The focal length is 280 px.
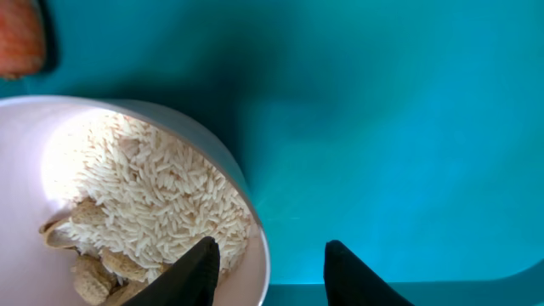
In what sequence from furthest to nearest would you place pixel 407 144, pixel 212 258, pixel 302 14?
1. pixel 407 144
2. pixel 302 14
3. pixel 212 258

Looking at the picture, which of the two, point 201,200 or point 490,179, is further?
point 490,179

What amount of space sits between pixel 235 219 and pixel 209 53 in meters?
0.07

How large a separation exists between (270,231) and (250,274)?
1.45 inches

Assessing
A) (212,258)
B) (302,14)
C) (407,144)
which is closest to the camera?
(212,258)

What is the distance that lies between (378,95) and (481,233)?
105mm

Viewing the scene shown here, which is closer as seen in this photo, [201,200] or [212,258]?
[212,258]

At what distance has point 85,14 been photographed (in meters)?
0.11

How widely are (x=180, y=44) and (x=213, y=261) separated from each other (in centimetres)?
8.6

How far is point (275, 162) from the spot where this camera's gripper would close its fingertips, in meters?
0.05

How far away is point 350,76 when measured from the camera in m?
0.12

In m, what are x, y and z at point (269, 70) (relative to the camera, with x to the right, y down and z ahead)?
(-0.002, -0.036, 0.118)

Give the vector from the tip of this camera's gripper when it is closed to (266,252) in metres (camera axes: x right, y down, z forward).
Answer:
(-0.001, 0.000, -0.002)

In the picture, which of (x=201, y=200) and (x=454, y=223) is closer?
(x=201, y=200)

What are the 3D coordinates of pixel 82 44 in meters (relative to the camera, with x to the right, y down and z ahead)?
(-0.079, -0.045, 0.113)

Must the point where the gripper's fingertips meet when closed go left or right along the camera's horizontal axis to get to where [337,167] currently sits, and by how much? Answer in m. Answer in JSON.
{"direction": "right", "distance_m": 0.033}

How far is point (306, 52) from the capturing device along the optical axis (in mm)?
116

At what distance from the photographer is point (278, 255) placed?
0.16m

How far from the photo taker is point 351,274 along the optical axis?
68mm

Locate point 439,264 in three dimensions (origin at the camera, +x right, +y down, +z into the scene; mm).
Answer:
(99, 66, 163)

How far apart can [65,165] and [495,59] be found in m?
0.20

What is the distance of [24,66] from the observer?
0.10m

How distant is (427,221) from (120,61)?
0.17 meters

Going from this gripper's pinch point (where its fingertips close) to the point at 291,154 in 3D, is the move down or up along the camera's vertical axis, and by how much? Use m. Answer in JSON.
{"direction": "up", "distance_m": 0.034}

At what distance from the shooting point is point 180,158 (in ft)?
0.38

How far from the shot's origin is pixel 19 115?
0.290 feet

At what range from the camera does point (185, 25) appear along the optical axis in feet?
0.36
